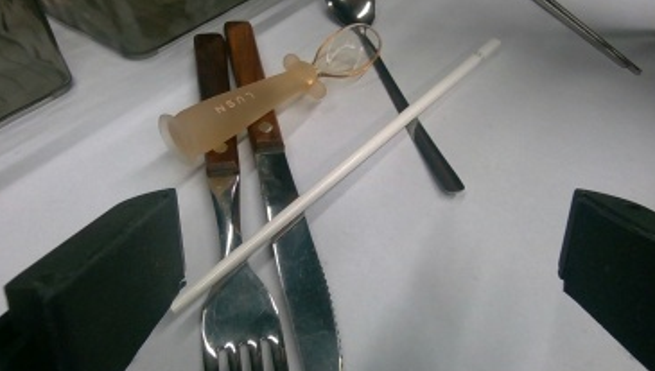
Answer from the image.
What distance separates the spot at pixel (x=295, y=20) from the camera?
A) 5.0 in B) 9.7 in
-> B
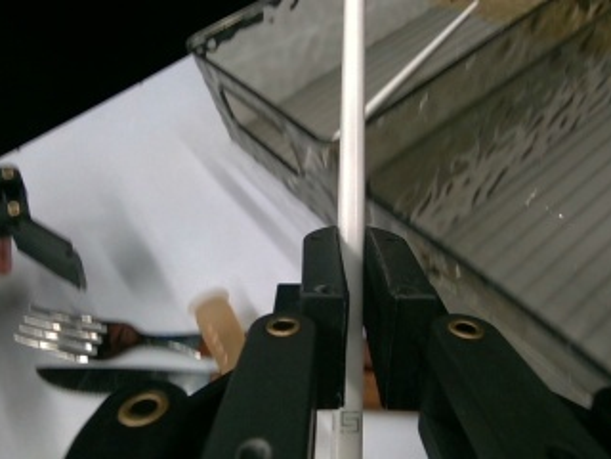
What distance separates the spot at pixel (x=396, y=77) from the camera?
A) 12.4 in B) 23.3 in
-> A
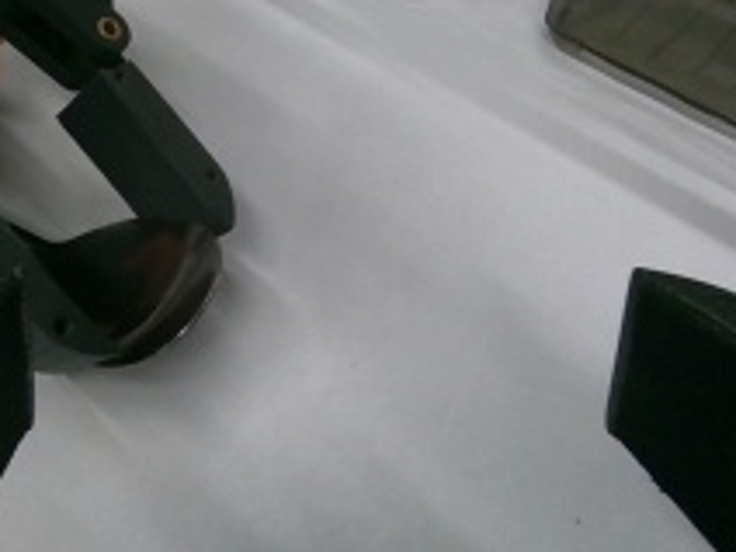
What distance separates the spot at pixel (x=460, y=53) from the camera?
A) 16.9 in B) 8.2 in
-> B
